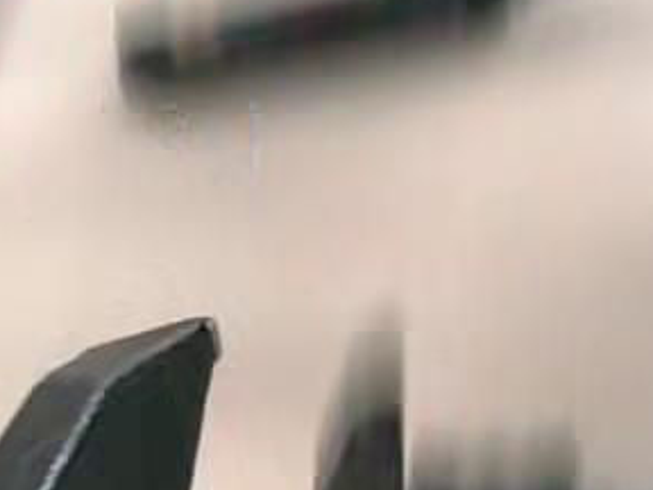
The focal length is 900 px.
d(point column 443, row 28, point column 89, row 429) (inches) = 13.0
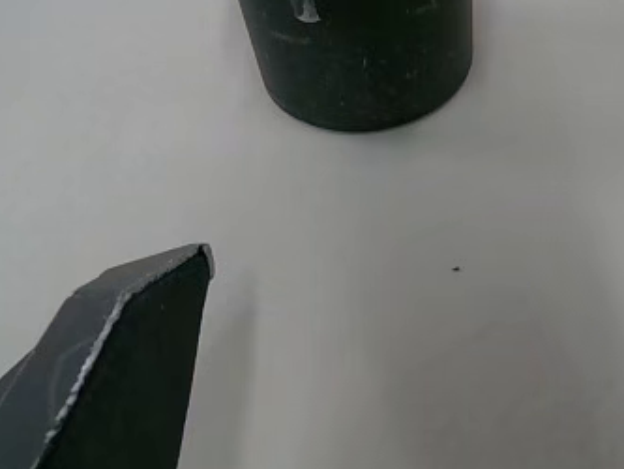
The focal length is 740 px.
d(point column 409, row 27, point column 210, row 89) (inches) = 2.1
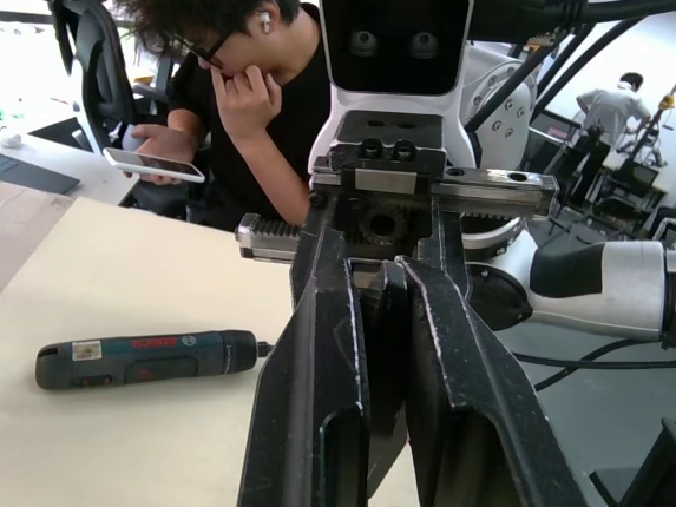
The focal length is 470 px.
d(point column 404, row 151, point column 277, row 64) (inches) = 28.5
